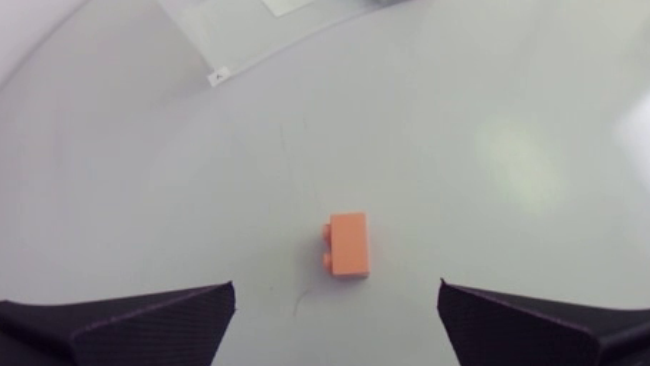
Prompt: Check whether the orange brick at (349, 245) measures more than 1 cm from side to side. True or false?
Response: True.

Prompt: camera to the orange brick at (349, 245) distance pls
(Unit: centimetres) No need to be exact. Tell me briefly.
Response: In this image, the depth of the orange brick at (349, 245) is roughly 16 cm.

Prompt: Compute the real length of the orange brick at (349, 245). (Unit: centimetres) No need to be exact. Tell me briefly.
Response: End to end, the orange brick at (349, 245) spans about 3 cm.

